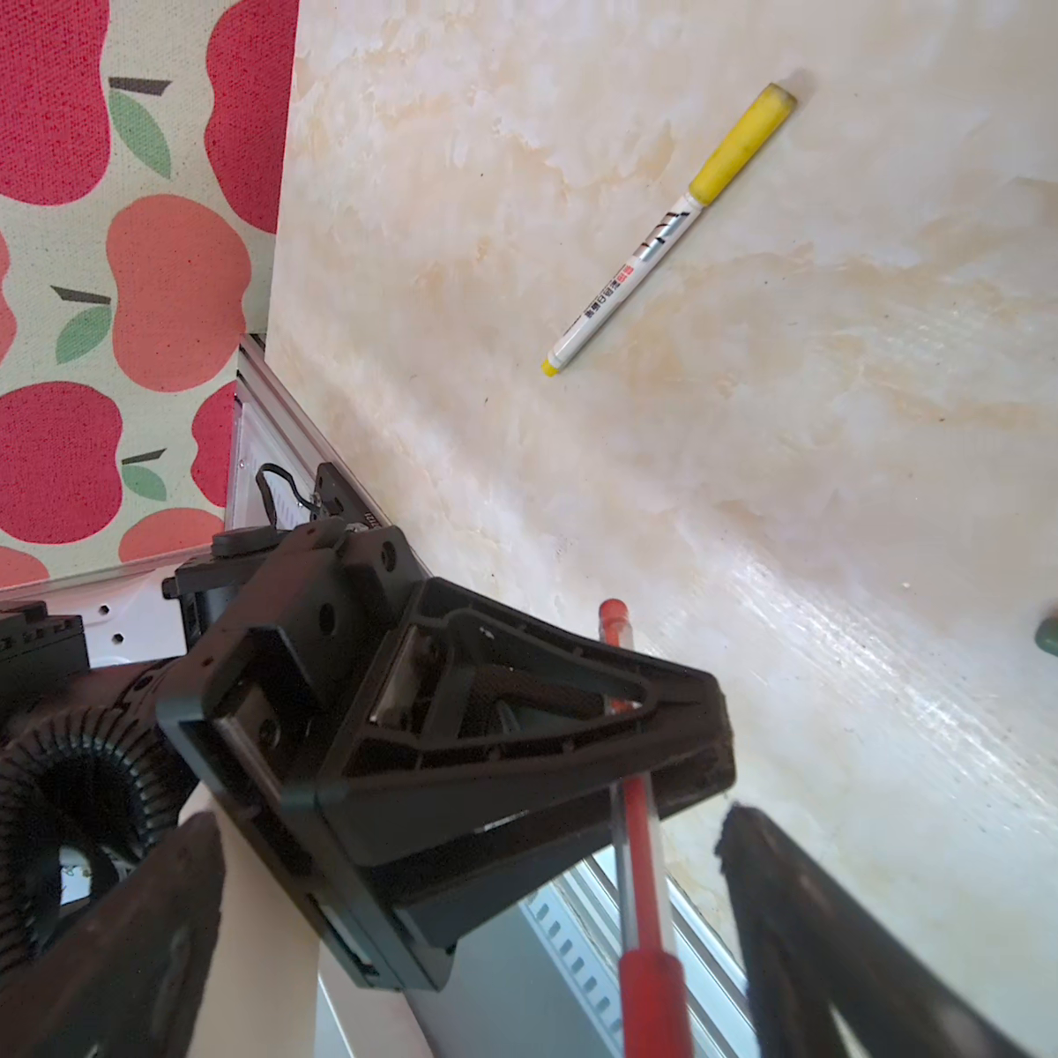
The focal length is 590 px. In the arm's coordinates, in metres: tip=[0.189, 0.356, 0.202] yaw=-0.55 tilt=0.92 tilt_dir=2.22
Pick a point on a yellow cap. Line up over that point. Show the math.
Yellow cap: at (739, 143)
Going straight down, the gripper lands at: (609, 752)
Gap right in the picture ≈ -0.052 m (as if seen from straight overhead; perspective puts the point's pixel right of the landing spot)
Gap up in the picture ≈ 0.150 m
Picture right, in the arm's axes = (cos(yaw), sin(yaw)) = (cos(-0.55), sin(-0.55)) = (0.853, -0.523)
Picture up, in the arm's axes = (-sin(yaw), cos(yaw)) = (0.523, 0.853)
Move = gap right × picture right + gap up × picture up = -0.052 × (0.853, -0.523) + 0.150 × (0.523, 0.853) = (0.034, 0.155) m
Target = tip + move = (0.189, 0.356) + (0.034, 0.155) = (0.223, 0.511) m
Length of the move = √(0.034² + 0.155²) = 0.159 m
Lined up before moving (within 0.02 m)? 0.159 ≥ 0.02, so no
